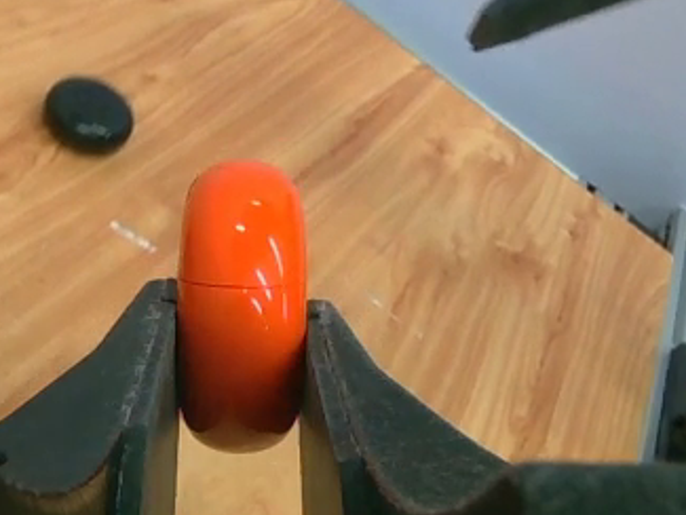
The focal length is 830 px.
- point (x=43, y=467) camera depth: 2.7 in
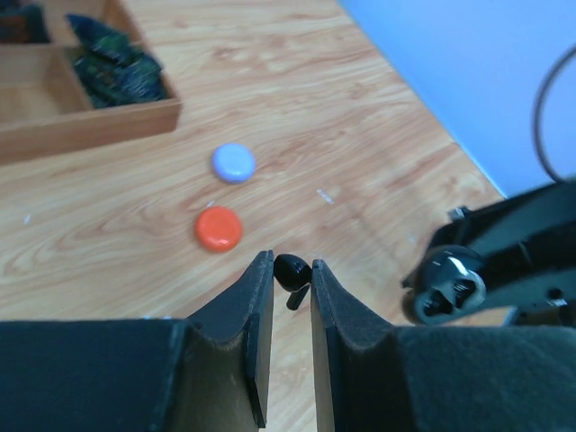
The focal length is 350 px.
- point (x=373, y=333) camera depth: 2.8 in
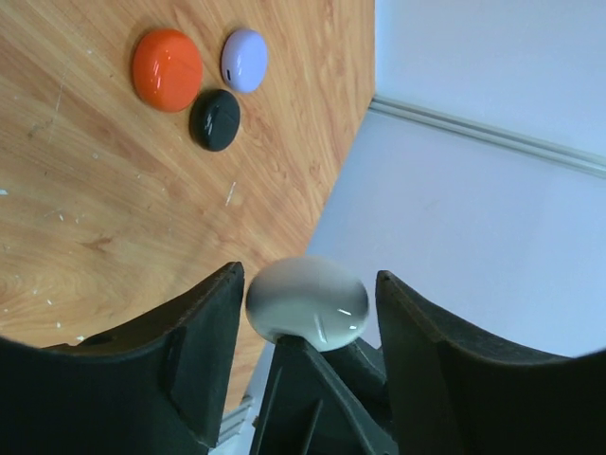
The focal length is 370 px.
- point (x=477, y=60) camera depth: 26.0 in
